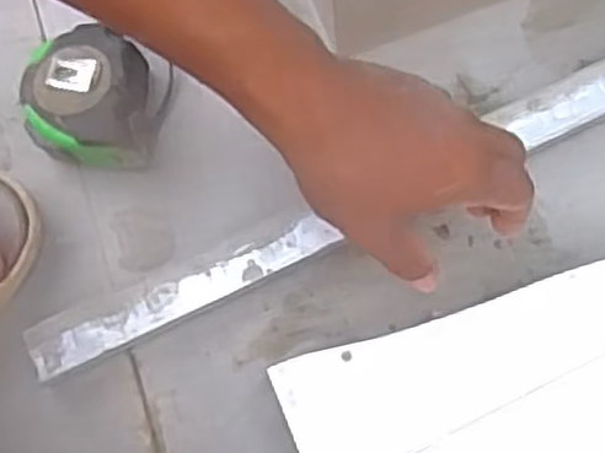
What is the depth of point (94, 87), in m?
0.53
